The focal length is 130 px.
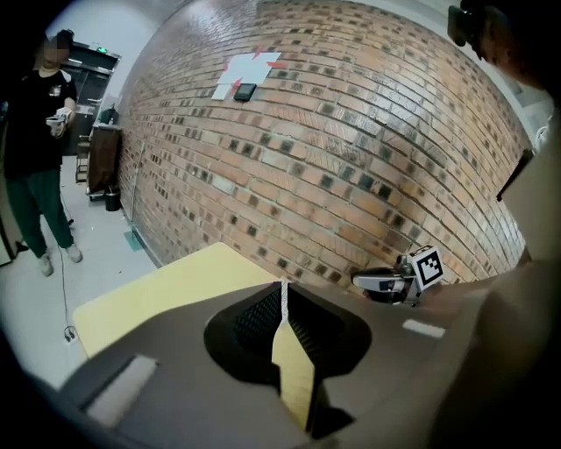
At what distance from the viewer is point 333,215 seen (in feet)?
1.463

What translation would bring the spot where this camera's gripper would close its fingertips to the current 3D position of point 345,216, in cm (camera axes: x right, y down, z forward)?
(21.4, -7.1, 32.4)

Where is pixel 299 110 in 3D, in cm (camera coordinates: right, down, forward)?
(6.4, -40.8, 40.4)

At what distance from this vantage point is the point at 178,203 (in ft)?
2.219

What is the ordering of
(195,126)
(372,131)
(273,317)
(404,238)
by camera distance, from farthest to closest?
(195,126) → (404,238) → (372,131) → (273,317)

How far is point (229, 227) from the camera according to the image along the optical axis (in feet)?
1.925

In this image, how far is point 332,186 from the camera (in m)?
0.428

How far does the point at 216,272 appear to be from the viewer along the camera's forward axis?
438 millimetres

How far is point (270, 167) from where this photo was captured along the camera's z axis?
1.569 ft

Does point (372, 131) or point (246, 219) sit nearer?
point (372, 131)

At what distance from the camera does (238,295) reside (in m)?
0.079

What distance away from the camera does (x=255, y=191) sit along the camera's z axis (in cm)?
51.5

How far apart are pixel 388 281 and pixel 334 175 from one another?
349 mm

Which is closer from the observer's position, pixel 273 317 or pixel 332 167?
pixel 273 317

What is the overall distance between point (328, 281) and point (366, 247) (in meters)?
0.205

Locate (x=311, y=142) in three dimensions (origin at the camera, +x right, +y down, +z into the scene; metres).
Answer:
(0.104, -0.275, 0.418)

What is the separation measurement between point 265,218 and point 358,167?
38.8 cm

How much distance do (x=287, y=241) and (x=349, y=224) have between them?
9.45 inches

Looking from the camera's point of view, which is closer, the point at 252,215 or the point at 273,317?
the point at 273,317

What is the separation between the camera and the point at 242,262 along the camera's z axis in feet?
1.813

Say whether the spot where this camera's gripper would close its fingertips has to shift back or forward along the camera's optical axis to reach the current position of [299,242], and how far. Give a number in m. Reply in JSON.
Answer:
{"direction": "forward", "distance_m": 0.392}

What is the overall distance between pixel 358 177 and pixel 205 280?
24.33 inches

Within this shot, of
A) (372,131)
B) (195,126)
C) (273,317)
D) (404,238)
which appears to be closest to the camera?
(273,317)

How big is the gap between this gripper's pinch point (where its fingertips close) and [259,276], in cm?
45.7

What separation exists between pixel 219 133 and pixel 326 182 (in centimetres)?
52.4

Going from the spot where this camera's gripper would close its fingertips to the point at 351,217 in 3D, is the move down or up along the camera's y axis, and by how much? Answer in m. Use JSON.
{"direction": "up", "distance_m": 0.065}

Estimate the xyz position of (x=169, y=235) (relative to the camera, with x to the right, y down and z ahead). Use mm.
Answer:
(-790, 101, 767)
